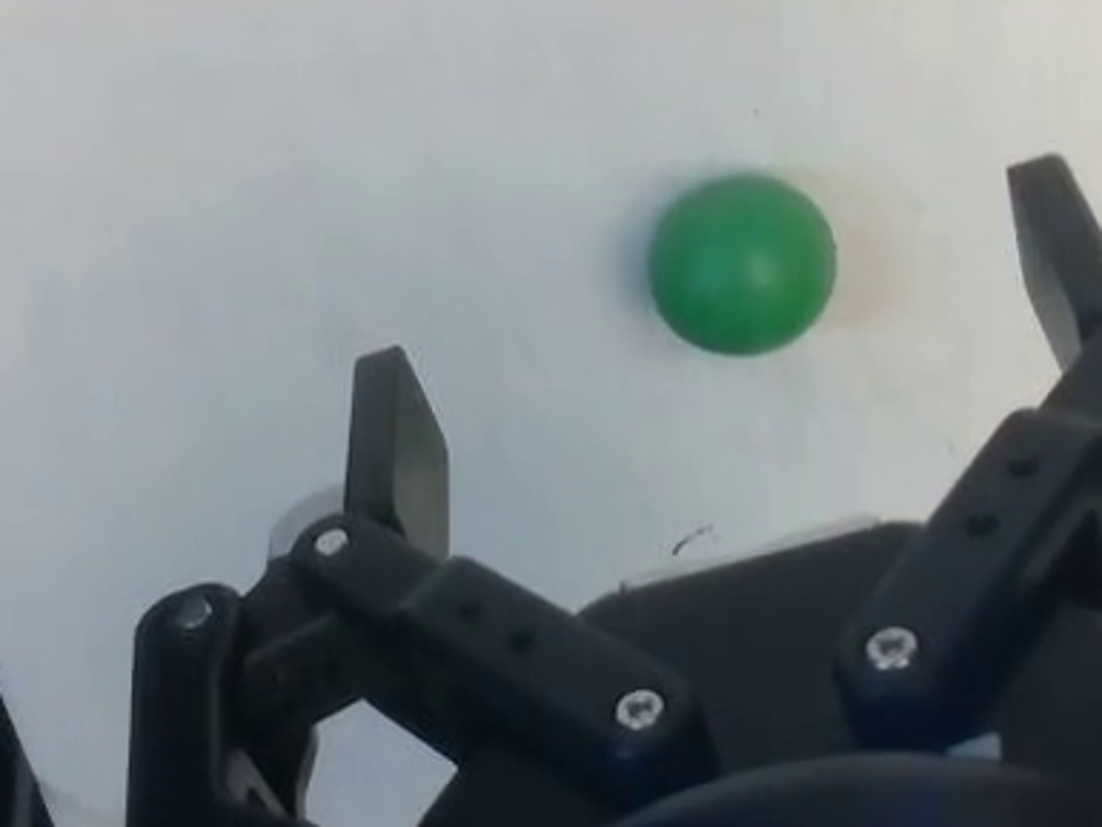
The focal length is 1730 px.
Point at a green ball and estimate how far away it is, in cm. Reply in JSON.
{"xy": [742, 250], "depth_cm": 39.3}
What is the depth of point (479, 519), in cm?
49.7
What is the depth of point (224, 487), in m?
0.505
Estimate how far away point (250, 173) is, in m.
0.443
